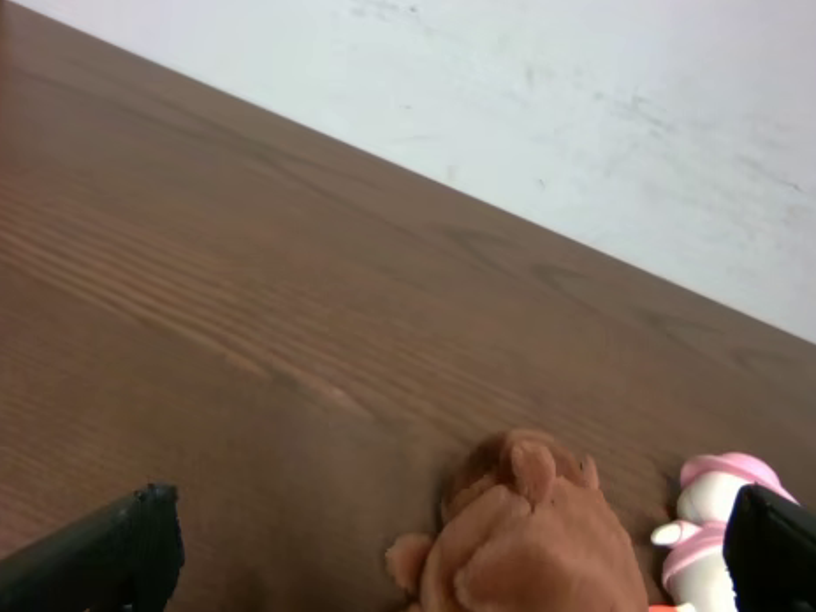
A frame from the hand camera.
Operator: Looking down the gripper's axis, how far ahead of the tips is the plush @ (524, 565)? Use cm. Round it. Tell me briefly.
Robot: Approx. 6 cm.
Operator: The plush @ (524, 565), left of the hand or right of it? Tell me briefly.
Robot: Right, judging by the image.
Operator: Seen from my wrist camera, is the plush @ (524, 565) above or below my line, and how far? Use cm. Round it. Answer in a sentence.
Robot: The plush @ (524, 565) is 8 cm down.
